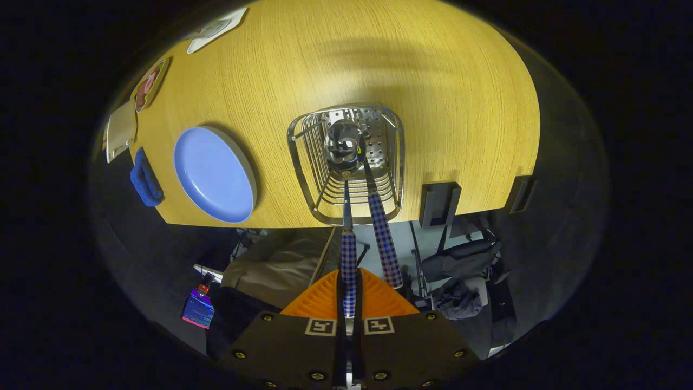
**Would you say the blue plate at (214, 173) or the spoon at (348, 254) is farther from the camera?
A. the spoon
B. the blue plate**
B

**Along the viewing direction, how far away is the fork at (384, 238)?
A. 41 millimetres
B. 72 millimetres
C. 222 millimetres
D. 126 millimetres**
D

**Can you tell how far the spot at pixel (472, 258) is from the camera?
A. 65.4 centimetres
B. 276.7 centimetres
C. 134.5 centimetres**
A

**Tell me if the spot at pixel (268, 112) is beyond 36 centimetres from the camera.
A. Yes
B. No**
B

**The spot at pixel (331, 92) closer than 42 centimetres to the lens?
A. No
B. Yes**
B

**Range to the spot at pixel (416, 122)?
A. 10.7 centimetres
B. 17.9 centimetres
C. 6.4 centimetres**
B

